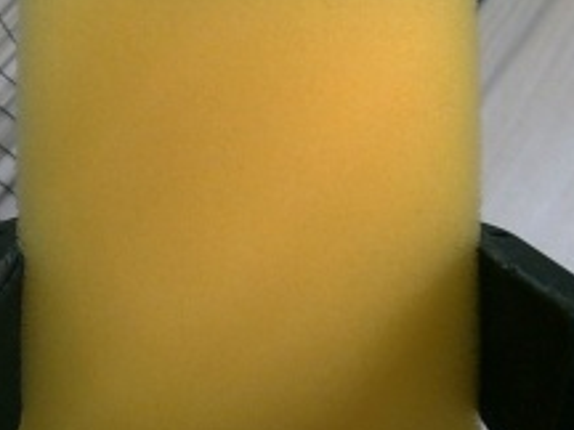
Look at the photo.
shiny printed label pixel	Can't see any shiny printed label
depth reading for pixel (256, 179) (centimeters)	7.7
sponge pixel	(251, 240)
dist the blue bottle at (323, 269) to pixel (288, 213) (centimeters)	No blue bottle visible
